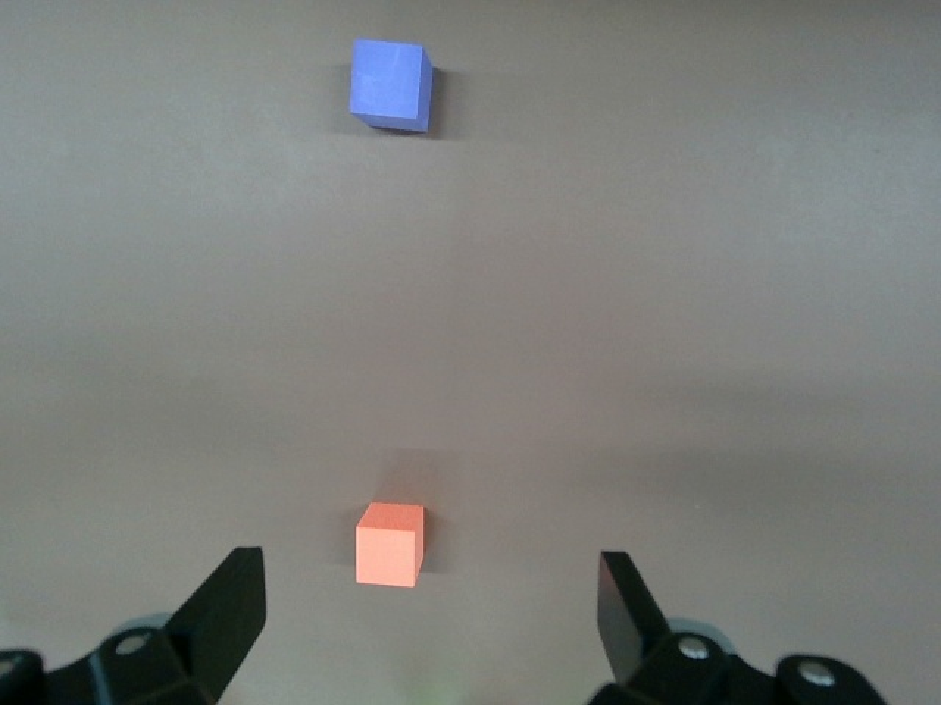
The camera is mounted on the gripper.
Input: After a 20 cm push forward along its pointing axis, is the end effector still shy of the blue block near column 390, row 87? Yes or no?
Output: yes
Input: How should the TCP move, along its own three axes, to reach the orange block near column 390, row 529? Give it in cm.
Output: left by 7.1, then down by 16.5, then forward by 39.8
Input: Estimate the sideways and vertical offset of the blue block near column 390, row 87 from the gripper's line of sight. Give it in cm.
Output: left by 5.8, then up by 25.0
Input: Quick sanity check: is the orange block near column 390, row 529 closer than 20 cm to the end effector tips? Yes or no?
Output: no
